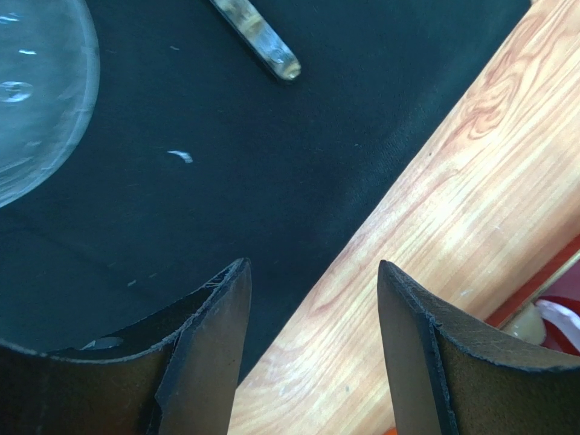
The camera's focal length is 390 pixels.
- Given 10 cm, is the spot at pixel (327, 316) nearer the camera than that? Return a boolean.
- false
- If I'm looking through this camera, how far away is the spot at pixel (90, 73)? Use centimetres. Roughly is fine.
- Depth: 16 cm.
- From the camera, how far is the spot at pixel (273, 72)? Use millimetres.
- 176 mm from the camera.
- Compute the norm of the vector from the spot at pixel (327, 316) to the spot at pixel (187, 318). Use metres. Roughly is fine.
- 0.12 m or so.
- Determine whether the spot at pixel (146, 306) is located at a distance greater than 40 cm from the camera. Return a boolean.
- false
